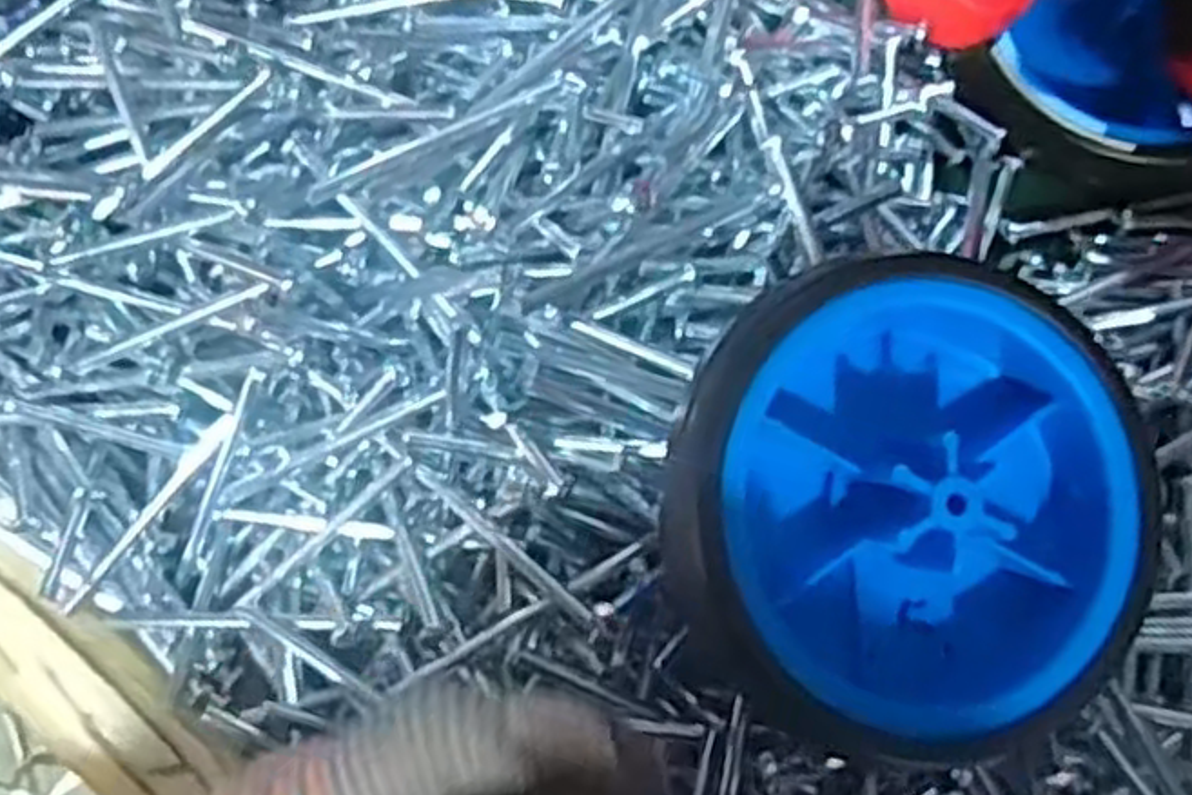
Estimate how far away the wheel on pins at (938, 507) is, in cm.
31.9
